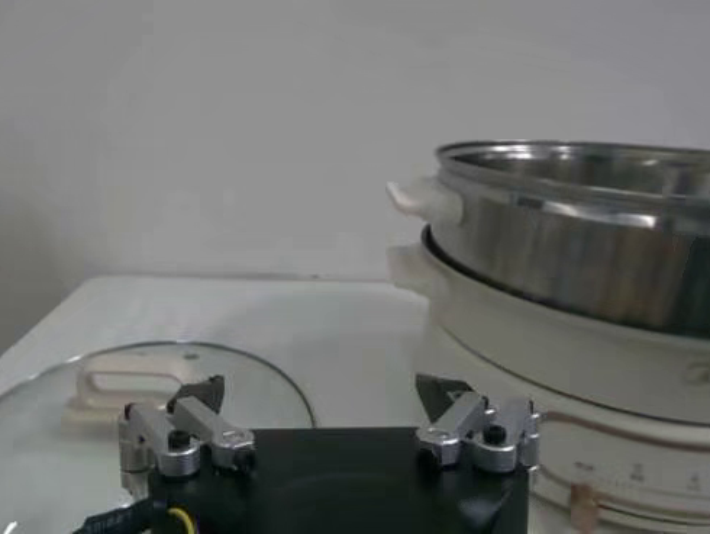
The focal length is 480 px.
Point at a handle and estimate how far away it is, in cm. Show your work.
Location: (423, 198)
Endpoints: (389, 197), (463, 201)
Span in pixels = √((463 − 389)² + (201 − 197)²) = 74 px
Actual span ≈ 5.1 cm
Depth = focal length × actual span / span in pixels = 480 × 5.1 / 74 = 33.1 cm
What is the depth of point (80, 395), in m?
0.37
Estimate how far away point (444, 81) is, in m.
0.61
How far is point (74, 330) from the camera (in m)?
0.55
